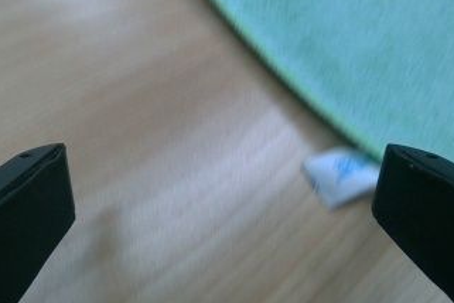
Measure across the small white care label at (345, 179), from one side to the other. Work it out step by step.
Actual size ≈ 2.1 cm
Opposite edges: (332, 150), (354, 199)
Size in pixels = √((354 − 332)² + (199 − 150)²) = 54 px
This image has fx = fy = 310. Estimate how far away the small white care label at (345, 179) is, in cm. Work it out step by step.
Distance = focal length × actual size ÷ size in pixels = 310 × 2.1 ÷ 54 = 12.1 cm
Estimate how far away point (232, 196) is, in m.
0.118
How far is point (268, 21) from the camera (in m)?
0.156
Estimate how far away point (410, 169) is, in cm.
7.4
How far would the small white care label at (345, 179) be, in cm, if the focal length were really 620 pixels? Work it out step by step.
Distance = focal length × actual size ÷ size in pixels = 620 × 2.1 ÷ 54 = 24.1 cm
